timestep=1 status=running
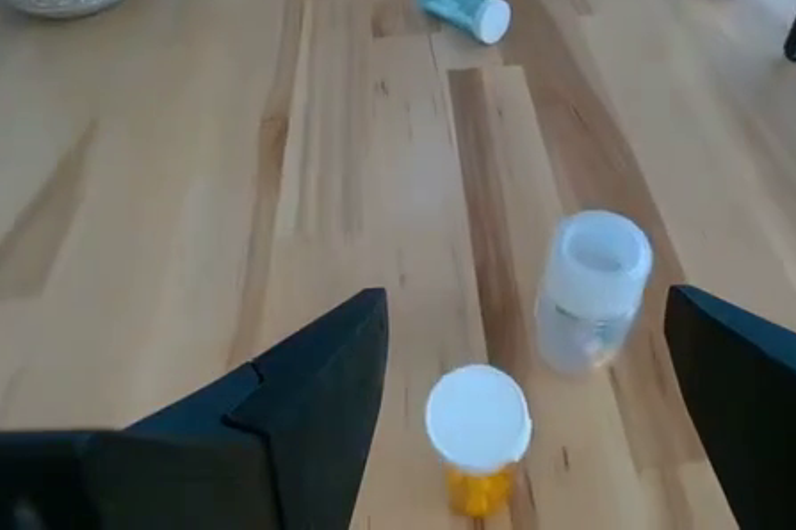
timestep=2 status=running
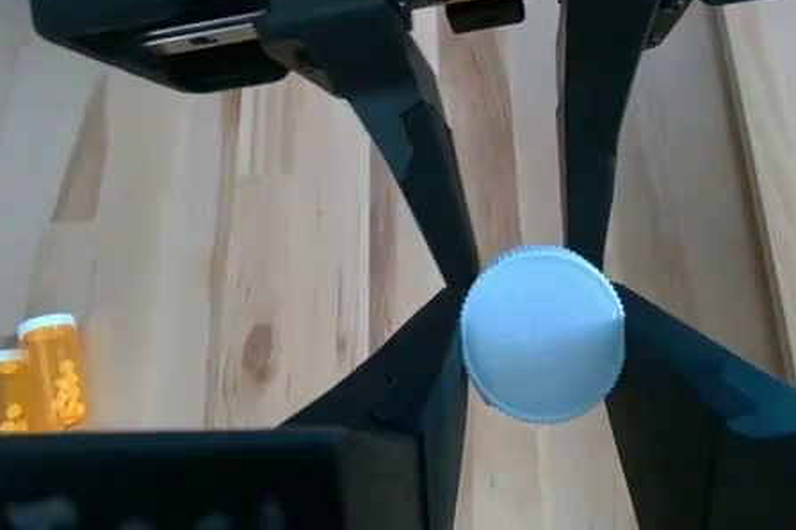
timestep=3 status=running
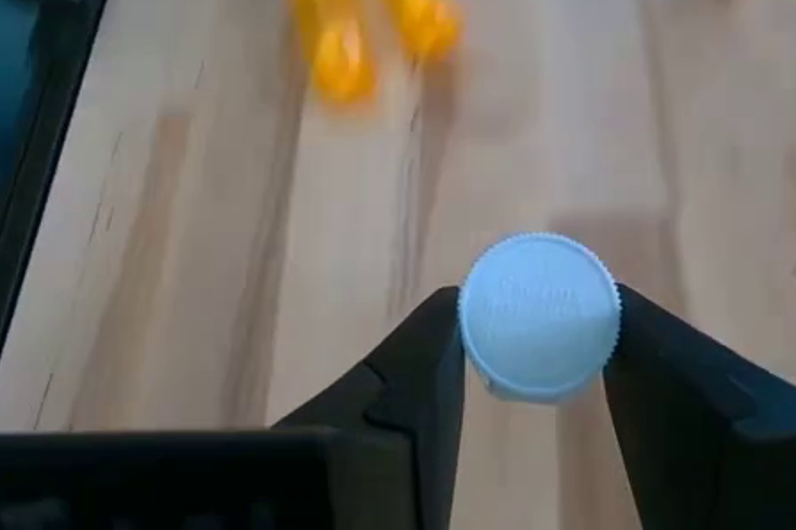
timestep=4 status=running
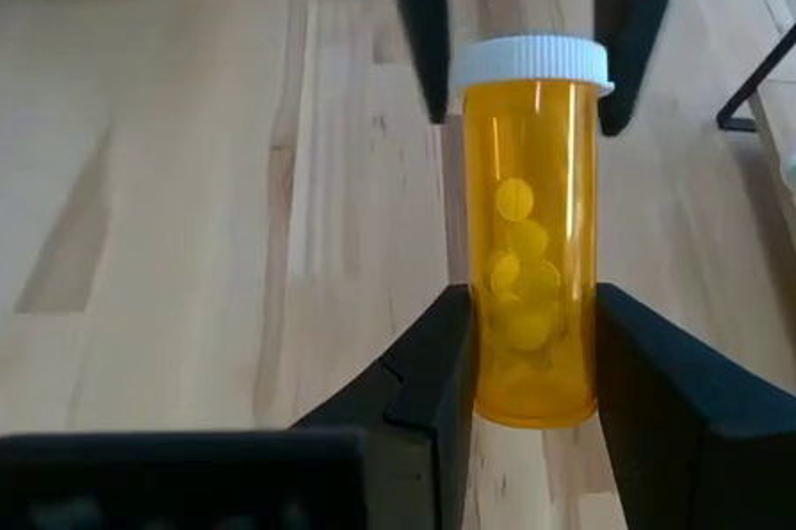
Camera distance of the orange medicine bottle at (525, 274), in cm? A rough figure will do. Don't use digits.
ten centimetres
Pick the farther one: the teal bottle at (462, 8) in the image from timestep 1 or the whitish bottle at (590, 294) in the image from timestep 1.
the teal bottle
